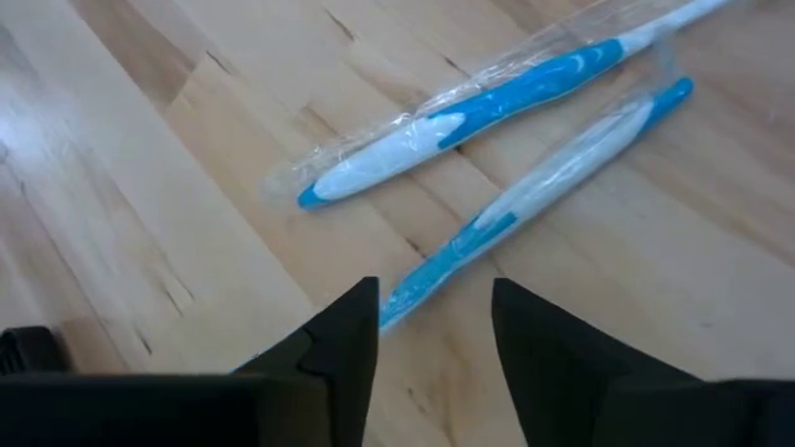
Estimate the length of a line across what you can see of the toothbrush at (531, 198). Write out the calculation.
True span ≈ 1.2 cm
Opposite edges: (518, 182), (541, 211)
Apparent span = sqrt((541 - 518)^2 + (211 - 182)^2) = 37 px
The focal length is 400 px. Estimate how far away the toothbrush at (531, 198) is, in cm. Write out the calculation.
Distance from the camera = focal length * true span / apparent span = 400 * 1.2 / 37 = 13.0 cm
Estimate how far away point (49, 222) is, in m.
0.22
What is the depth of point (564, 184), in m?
0.12
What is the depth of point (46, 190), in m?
0.23
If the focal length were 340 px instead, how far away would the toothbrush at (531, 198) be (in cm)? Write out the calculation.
Distance from the camera = focal length * true span / apparent span = 340 * 1.2 / 37 = 11.0 cm
